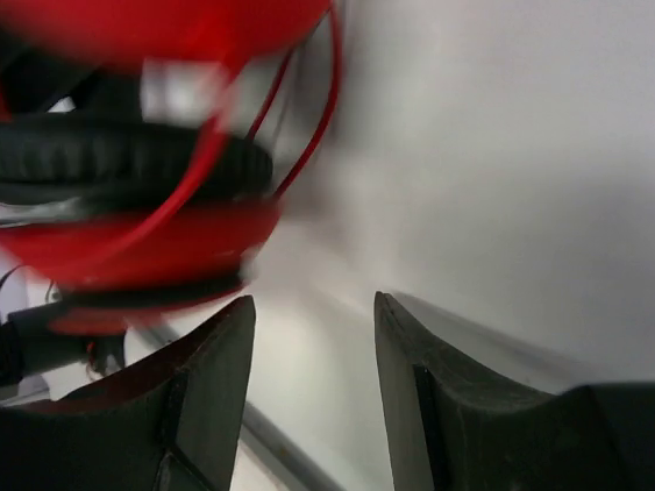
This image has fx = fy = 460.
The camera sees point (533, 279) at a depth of 12 centimeters.
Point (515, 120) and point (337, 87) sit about 7 centimeters from each other.
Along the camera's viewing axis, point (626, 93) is 10 centimeters out.
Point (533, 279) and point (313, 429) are 13 centimeters apart.
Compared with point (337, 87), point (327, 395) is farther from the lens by 4 centimeters.
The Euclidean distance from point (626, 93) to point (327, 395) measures 16 centimeters.
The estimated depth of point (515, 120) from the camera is 12 centimeters.
